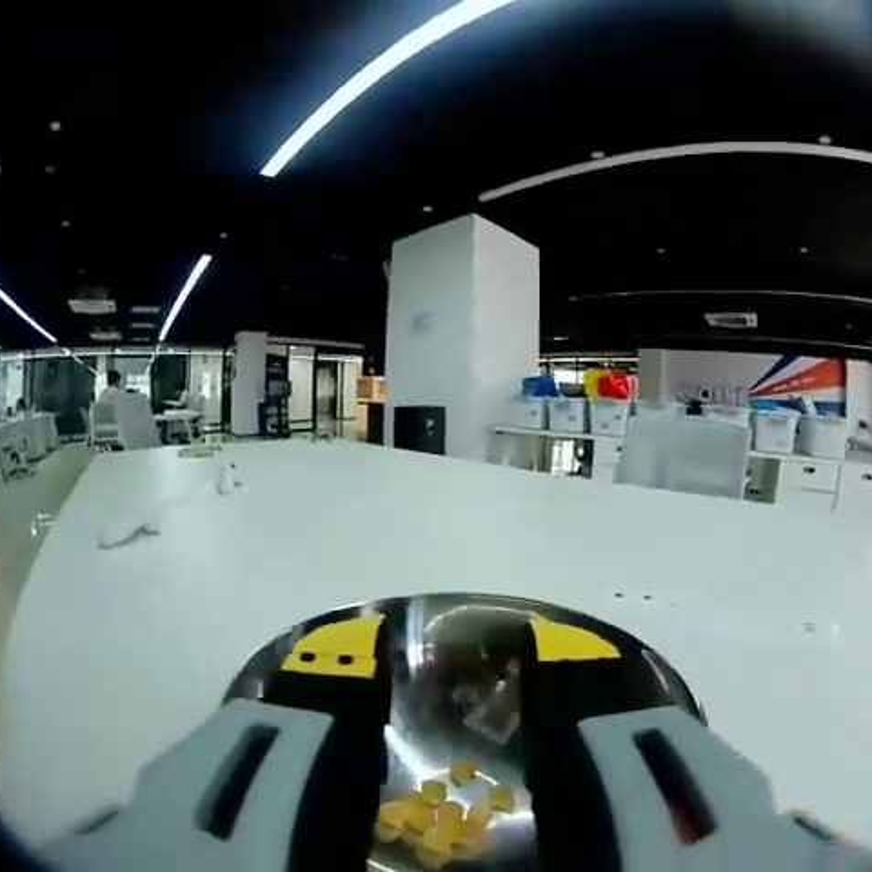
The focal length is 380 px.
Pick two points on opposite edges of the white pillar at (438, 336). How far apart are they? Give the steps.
True size ~ 142.7 cm
Edge pixels: (385, 334), (537, 340)
Size in the image = sqrt((537 - 385)**2 + (340 - 334)**2) = 152 px
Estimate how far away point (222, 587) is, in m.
0.348
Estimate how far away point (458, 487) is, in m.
0.904
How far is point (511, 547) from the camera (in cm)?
53.7
